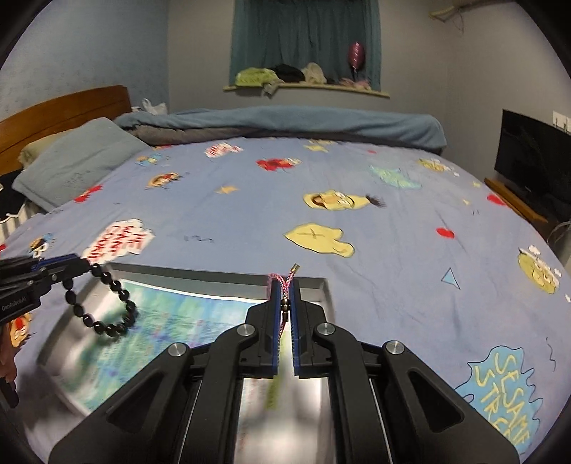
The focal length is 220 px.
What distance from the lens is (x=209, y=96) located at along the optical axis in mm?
1820

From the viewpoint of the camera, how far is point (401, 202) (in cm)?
40.3

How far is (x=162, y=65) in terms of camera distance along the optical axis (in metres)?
1.494

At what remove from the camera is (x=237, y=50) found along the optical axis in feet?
5.075

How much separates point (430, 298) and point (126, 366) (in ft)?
1.110

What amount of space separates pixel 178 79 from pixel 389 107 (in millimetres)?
2164

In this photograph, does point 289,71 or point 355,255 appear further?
point 289,71

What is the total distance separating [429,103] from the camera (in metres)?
1.555

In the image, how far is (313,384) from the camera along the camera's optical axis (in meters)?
0.144

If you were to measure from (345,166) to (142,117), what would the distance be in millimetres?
1169

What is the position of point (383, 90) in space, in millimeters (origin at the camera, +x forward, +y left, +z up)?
(1615, -968, 1380)

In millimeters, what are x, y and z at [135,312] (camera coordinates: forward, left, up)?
(204, 173, -93)

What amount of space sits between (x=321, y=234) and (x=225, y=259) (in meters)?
0.144

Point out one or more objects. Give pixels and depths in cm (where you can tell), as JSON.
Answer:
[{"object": "pillow", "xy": [75, 156]}, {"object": "rolled blue blanket", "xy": [286, 119], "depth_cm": 92.5}, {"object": "thin pink braided cord bracelet", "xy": [283, 284]}, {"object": "tray", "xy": [321, 286], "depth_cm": 20.2}, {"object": "blue cartoon-print bedsheet", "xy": [250, 213], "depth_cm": 38.3}]

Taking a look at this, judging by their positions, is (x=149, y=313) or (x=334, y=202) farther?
(x=334, y=202)

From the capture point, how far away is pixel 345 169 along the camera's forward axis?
1.874ft

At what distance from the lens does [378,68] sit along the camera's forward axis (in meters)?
1.504
